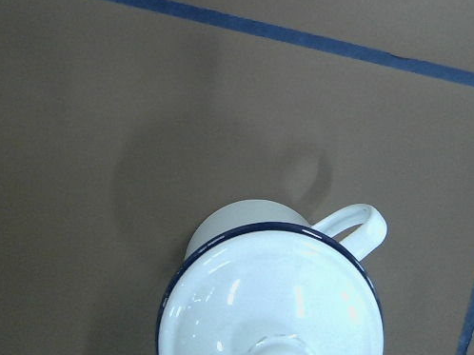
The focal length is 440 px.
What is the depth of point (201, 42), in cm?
30.1
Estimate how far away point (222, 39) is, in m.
0.302
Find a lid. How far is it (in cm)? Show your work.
Location: (272, 287)
Opposite edges: (167, 288), (373, 288)
Size in the image = 373 - 167 = 206 px
Physical size ≈ 9.7 cm
Depth = focal length · physical size / size in the image = 440 · 9.7 / 206 = 20.7 cm
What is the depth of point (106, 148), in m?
0.301
